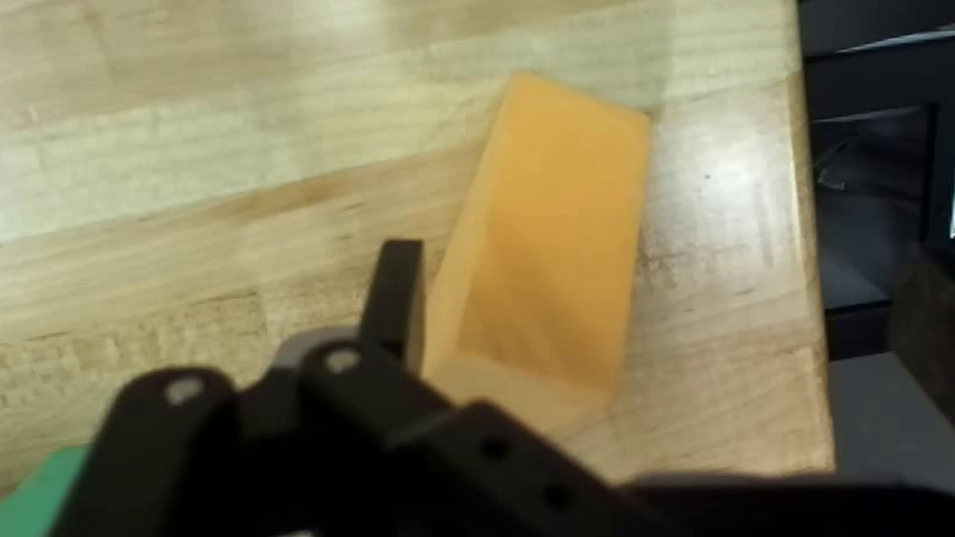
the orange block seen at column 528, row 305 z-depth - 185 mm
